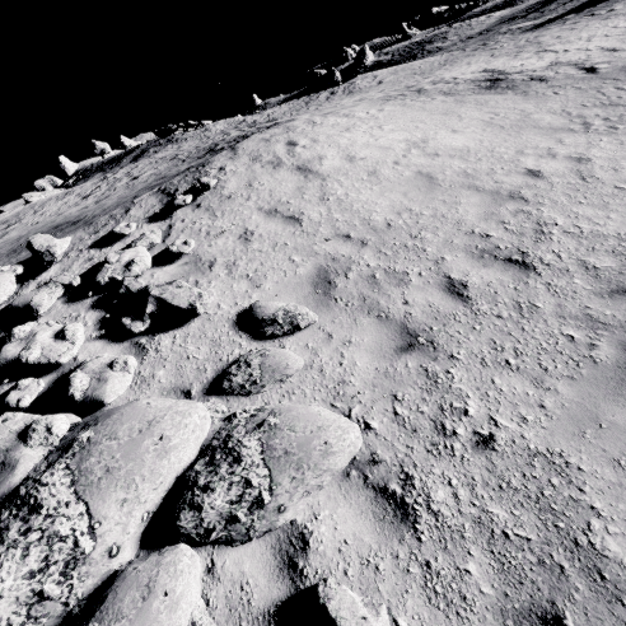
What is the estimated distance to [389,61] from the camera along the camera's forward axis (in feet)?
209

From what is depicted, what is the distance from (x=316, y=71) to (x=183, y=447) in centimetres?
8338

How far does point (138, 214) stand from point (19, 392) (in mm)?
5772

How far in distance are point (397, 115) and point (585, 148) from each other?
7.17m

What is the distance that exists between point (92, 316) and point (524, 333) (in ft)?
22.0

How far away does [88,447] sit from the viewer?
14.4ft

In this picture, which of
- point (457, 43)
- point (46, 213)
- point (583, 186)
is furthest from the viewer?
point (457, 43)

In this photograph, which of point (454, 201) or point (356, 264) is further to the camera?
point (454, 201)

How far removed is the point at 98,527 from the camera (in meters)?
3.84

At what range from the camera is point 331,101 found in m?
33.5

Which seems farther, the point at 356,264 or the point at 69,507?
the point at 356,264

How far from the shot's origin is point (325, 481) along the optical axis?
13.3 ft

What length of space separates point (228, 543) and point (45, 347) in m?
4.28

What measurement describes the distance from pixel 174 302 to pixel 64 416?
7.41 ft

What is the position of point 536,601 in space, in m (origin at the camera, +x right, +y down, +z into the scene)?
(1.70, 2.21, 3.23)

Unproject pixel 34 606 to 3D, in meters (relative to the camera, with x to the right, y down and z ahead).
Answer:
(-2.52, 2.66, 3.50)

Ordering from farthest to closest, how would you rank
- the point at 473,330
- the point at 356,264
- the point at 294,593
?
1. the point at 356,264
2. the point at 473,330
3. the point at 294,593

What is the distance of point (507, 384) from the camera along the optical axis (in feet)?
15.6

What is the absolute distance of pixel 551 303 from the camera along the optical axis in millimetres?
5580

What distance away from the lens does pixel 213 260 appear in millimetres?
7757

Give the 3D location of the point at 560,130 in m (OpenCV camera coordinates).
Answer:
(5.95, -4.42, 10.34)

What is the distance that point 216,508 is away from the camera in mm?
3878

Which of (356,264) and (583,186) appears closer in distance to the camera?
(356,264)
